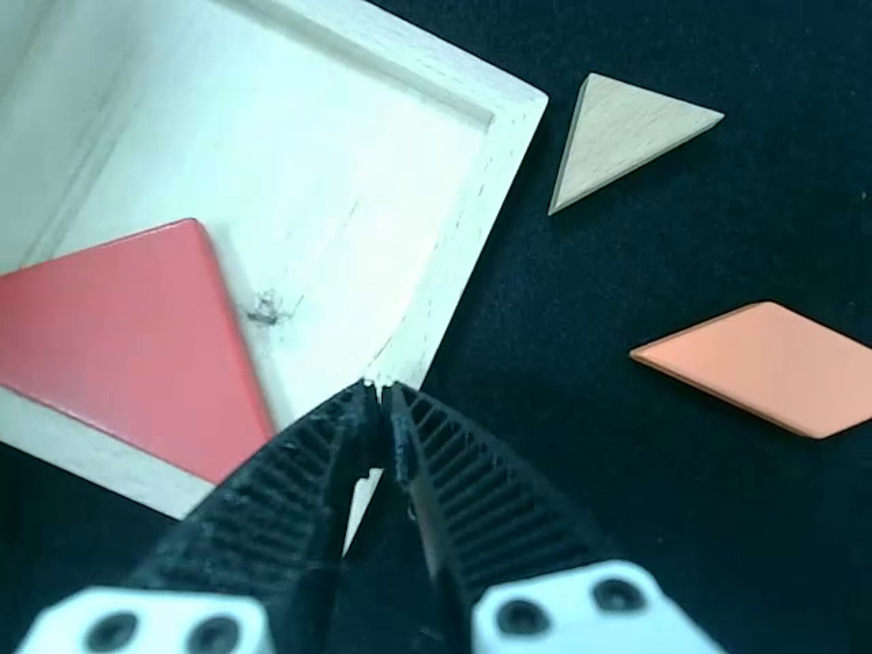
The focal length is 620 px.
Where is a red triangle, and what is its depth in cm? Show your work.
Pixel: (123, 348)
Endpoints: (88, 249), (152, 455)
Size in pixels = sqrt((152 - 88)^2 + (455 - 249)^2) = 216 px
Physical size ≈ 5.0 cm
Distance from the camera = focal length * physical size / size in pixels = 620 * 5.0 / 216 = 14.4 cm
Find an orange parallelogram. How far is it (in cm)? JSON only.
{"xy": [769, 365], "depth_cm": 14.9}
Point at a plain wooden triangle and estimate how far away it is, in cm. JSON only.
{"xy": [621, 128], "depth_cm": 15.1}
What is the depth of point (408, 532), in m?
0.149
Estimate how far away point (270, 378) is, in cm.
14.8
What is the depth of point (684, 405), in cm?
15.5
